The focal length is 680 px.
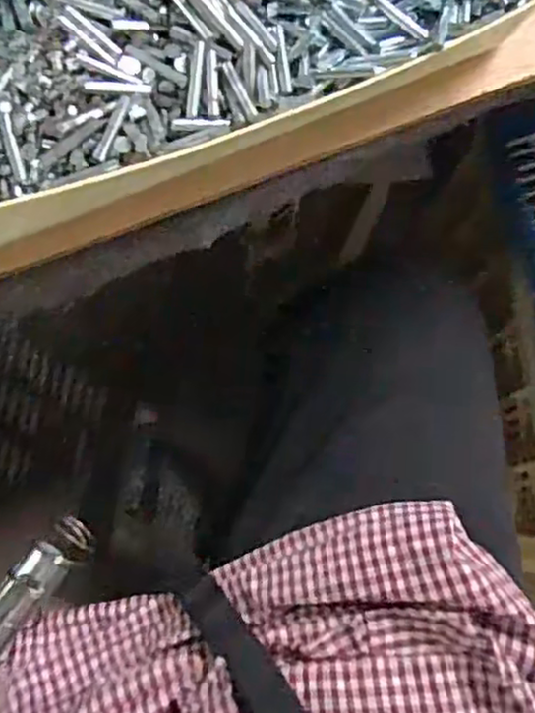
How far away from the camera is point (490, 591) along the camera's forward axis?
369mm

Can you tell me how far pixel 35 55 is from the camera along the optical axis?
0.259m

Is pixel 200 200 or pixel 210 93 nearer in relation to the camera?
pixel 210 93

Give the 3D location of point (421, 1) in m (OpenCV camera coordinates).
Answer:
(0.068, -0.157, 0.282)

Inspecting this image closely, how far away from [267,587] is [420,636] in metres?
0.088

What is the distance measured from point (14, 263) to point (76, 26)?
0.108 m

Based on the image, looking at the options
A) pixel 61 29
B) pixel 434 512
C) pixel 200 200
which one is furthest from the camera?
pixel 434 512

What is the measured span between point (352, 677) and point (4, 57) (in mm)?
346

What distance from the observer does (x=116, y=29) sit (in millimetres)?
268

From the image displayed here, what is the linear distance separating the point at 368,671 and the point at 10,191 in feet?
0.986

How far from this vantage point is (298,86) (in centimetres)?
27.4

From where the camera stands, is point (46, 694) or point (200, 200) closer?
point (200, 200)

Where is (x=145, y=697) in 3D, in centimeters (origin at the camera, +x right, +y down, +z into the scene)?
(-6.7, 18.2, 39.5)

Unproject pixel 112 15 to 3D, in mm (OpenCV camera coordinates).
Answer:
(-66, -144, 267)

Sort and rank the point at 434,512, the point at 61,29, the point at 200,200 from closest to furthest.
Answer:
the point at 61,29 → the point at 200,200 → the point at 434,512

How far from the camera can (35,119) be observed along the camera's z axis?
25.8 centimetres

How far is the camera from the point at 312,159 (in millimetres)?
312

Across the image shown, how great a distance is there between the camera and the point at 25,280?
12.39 inches

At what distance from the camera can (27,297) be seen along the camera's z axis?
1.057ft

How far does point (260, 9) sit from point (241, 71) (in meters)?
0.028

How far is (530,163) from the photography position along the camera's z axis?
54.9 cm

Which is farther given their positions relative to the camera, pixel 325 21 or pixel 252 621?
pixel 252 621

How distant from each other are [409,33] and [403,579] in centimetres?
27.4
